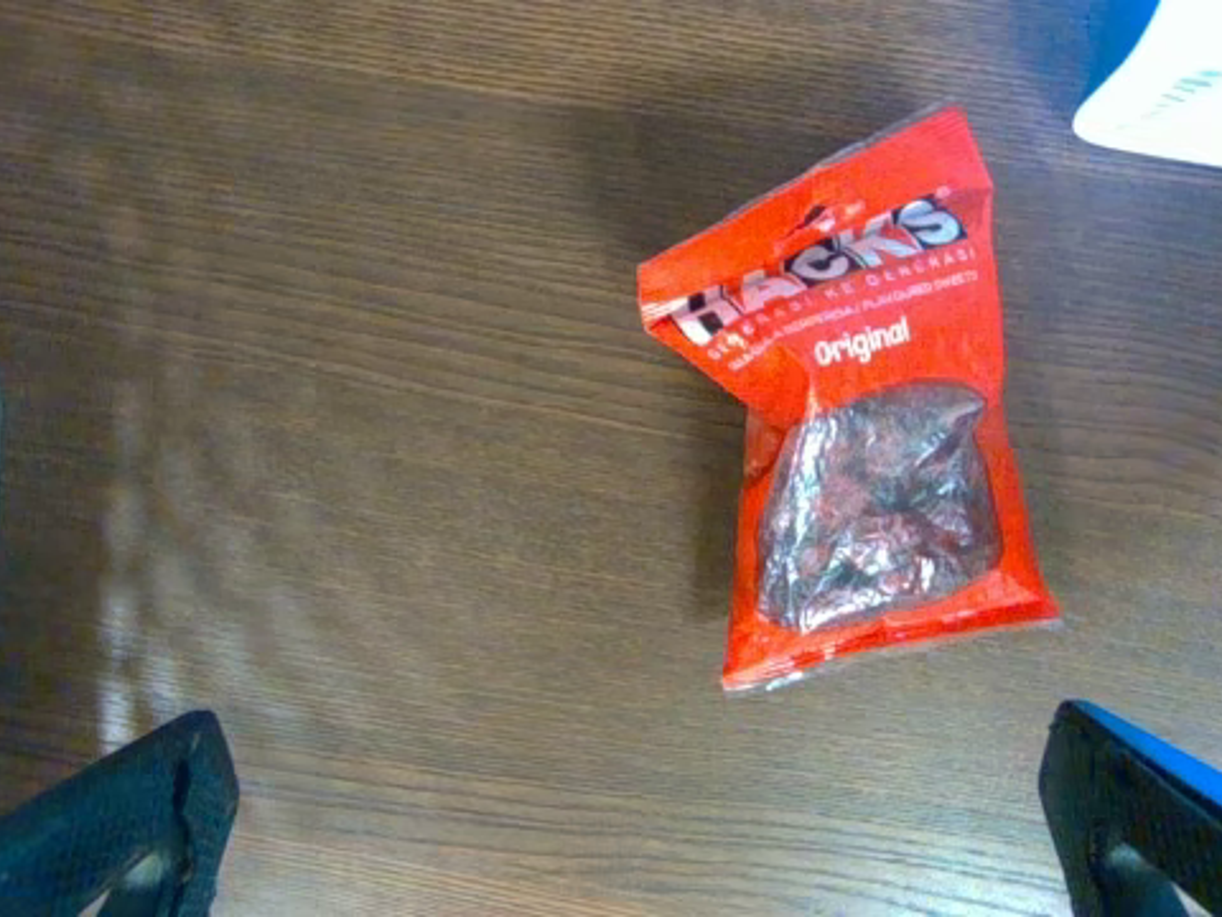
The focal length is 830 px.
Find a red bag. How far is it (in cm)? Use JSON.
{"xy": [826, 301], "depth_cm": 22.5}
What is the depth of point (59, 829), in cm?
6.7
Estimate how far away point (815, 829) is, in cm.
29.8
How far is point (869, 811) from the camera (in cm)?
29.6
